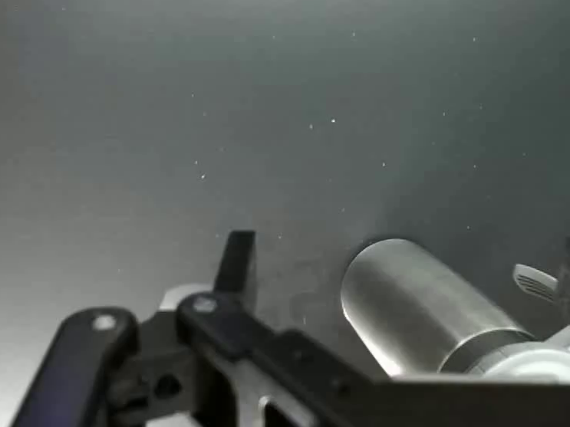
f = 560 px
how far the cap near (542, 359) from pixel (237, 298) 0.212 m
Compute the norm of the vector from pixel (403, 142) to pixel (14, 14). 0.331 m
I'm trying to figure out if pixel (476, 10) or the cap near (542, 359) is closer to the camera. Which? The cap near (542, 359)
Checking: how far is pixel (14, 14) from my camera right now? 0.435 m
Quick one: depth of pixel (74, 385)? 0.092 m
